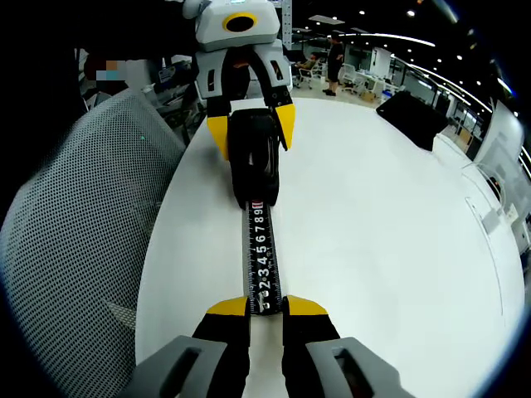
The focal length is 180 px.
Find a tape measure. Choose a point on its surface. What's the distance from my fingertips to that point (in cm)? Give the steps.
Where the fingertips would meet: at (272, 290), depth ≈ 12.5 cm
Tape measure: at (259, 240), depth ≈ 14.6 cm
Forward = object depth - fingertip depth = 14.6 - 12.5 = 2.1 cm
Right of the fingertips ≈ -1.1 cm
Down from the fingertips ≈ -3.6 cm
Distance = √(forward² + right² + down²) = √(2.1² + (-1.1)² + (-3.6)²) = 4.3 cm
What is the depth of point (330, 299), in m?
0.12
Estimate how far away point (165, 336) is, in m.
0.10
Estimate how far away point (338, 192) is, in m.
0.20
